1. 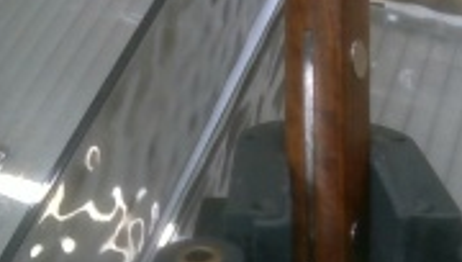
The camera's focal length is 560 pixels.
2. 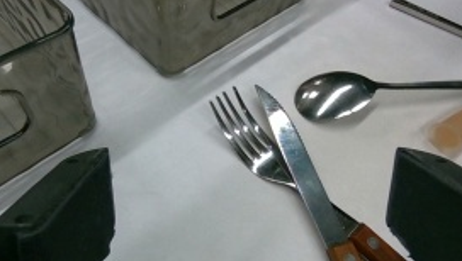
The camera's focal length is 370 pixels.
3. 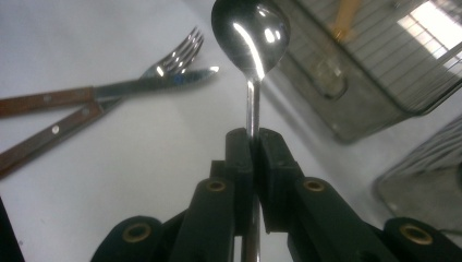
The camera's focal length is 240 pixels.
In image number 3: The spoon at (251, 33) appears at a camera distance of 8.6 centimeters.
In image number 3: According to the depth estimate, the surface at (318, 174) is 18.4 centimeters from the camera.
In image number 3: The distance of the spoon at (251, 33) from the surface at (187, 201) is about 13.6 centimeters.
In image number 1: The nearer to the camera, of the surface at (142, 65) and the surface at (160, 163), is the surface at (142, 65).
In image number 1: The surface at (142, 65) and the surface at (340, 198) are 9.4 centimeters apart.
